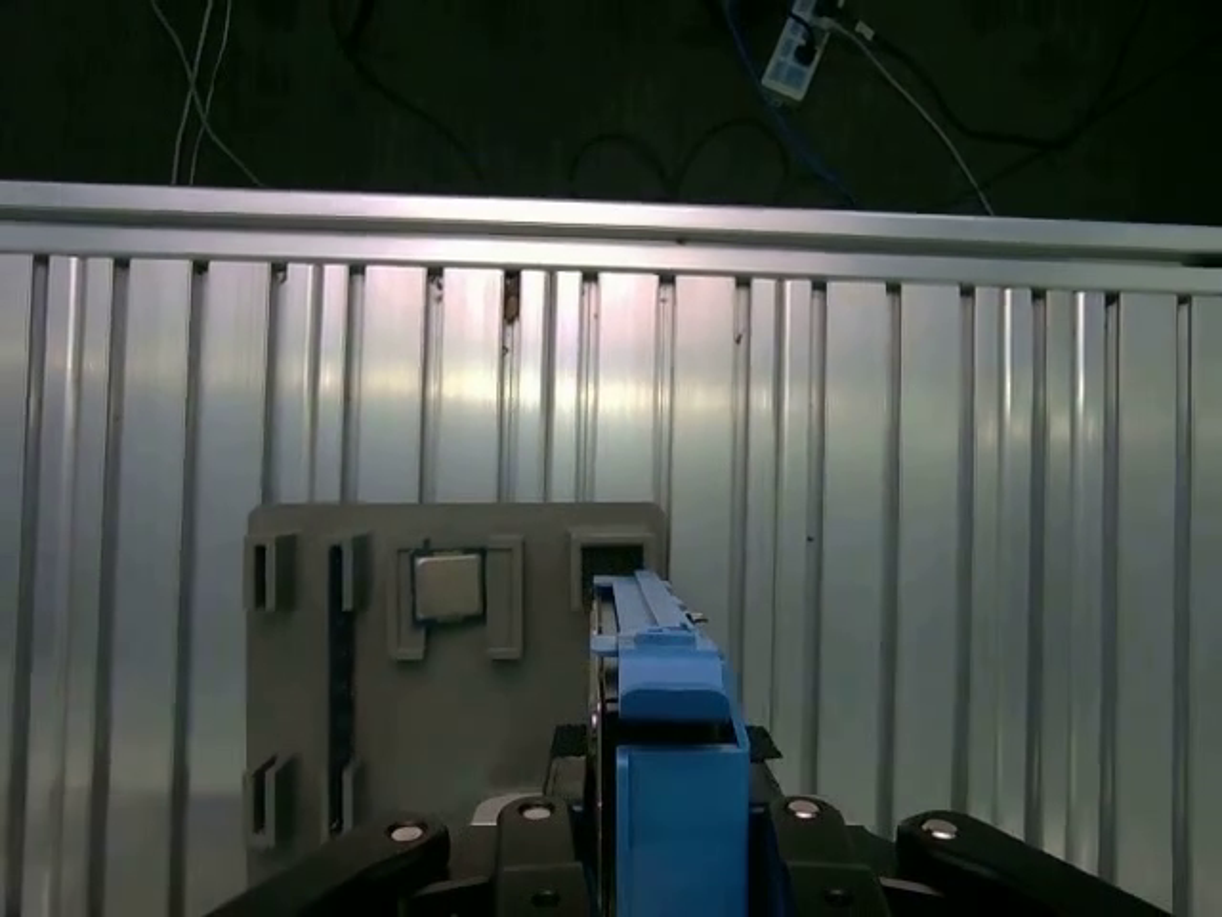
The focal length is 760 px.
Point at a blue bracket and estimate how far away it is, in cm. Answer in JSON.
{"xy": [680, 791], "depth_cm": 11.5}
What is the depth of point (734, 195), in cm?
124.9
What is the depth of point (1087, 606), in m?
0.398
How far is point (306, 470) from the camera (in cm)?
38.5
